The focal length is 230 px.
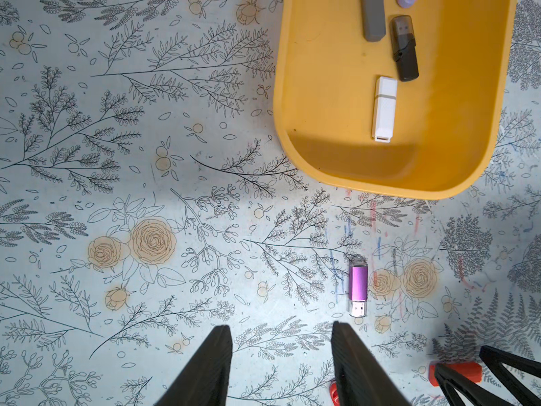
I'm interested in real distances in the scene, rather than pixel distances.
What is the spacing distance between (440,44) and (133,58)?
0.919 feet

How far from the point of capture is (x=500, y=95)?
0.160 metres

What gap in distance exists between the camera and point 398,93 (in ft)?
0.704

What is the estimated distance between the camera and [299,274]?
216 millimetres

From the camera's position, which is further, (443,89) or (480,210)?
(480,210)

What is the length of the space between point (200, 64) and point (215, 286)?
184 mm

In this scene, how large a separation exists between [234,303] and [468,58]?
29.0cm

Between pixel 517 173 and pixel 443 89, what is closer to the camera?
pixel 443 89

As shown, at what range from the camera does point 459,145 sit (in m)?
0.182

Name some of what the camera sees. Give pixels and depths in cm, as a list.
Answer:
- storage box (329, 87): 20.9 cm

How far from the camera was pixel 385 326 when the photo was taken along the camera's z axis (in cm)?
22.6

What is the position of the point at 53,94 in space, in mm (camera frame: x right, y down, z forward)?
(-177, -83, 193)

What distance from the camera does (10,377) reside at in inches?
7.78

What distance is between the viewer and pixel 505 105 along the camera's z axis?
8.95 inches

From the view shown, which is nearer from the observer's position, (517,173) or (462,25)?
(462,25)

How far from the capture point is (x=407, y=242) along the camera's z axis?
22.4cm

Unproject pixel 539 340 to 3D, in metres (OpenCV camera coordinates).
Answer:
(0.298, 0.142, 0.242)

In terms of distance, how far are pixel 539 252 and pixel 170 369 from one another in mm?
394
